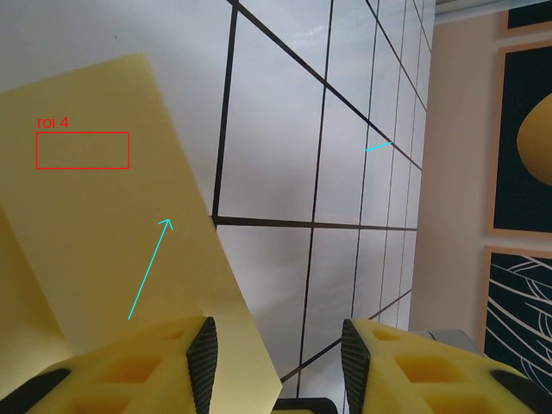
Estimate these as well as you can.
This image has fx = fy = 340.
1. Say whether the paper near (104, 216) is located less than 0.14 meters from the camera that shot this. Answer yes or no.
yes
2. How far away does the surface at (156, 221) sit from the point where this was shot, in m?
0.101
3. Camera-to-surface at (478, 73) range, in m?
0.605
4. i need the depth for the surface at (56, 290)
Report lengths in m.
0.091
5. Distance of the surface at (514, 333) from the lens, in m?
0.554
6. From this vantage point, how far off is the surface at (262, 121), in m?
0.181
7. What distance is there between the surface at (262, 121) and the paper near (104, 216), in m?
0.107
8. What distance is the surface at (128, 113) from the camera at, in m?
0.097
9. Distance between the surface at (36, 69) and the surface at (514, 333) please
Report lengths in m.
0.694
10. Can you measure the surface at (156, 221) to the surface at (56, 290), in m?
0.032
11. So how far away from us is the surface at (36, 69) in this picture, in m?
0.091
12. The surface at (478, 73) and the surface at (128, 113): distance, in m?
0.687
